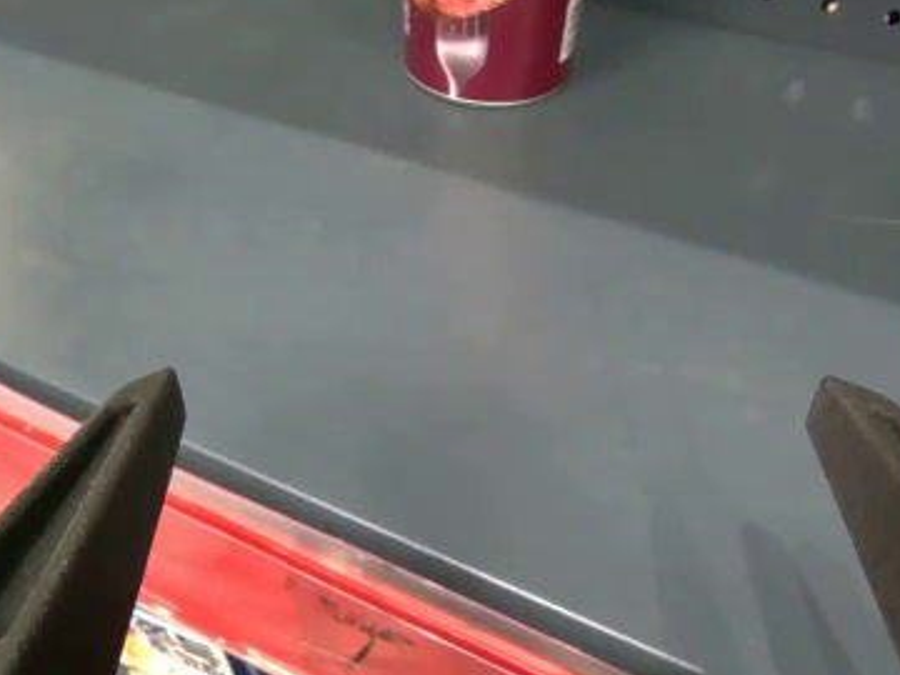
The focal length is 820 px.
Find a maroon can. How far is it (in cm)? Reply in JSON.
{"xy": [488, 23], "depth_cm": 26.8}
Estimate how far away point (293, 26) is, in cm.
32.0
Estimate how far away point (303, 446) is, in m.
0.20
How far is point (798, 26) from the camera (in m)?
0.34
